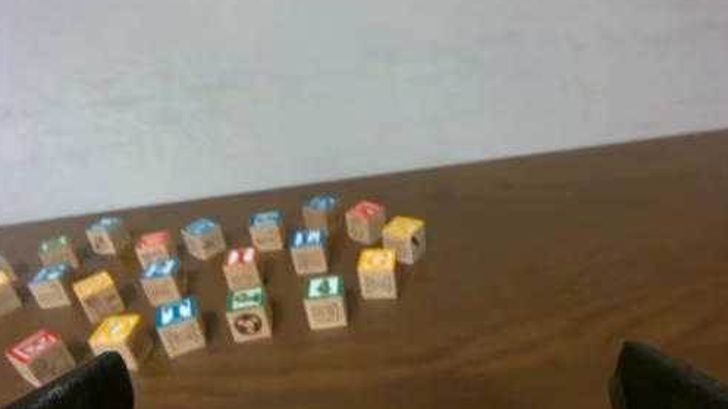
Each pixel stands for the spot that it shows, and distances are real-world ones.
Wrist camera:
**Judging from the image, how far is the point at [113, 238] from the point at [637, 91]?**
652 millimetres.

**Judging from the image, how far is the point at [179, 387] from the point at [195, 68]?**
376 millimetres.

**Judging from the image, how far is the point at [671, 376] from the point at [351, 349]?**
293 millimetres.

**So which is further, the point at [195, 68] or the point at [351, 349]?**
The point at [195, 68].

